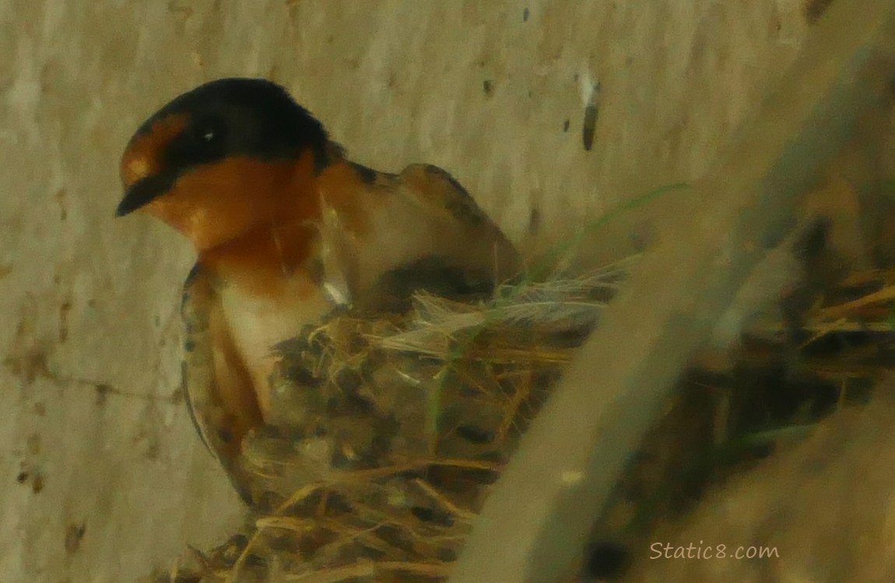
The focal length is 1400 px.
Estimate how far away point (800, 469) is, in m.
0.143
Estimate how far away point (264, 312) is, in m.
0.208
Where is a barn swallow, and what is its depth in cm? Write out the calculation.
Pixel: (288, 239)
Opposite edges: (120, 214), (514, 247)
Size in pixels = sqrt((514 - 120)^2 + (247 - 214)^2) = 395 px
Actual size: about 5.9 cm
Distance from the camera = focal length * actual size / size in pixels = 1400 * 5.9 / 395 = 20.9 cm
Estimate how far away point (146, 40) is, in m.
0.246
